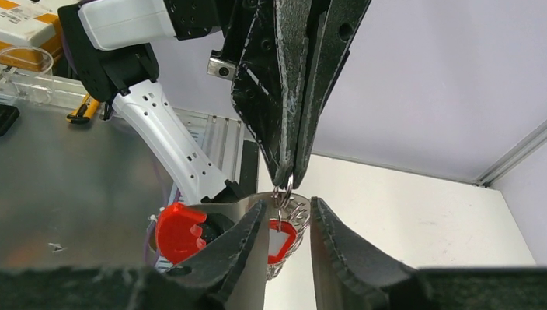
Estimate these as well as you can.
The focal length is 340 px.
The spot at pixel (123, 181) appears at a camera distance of 0.637 meters.
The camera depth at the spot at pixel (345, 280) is 0.063 meters.
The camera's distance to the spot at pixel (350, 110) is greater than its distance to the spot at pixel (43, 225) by 0.222 meters.
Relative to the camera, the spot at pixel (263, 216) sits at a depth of 0.121 meters.
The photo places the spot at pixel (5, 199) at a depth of 0.564 meters.
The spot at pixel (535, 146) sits 0.819 meters from the camera.
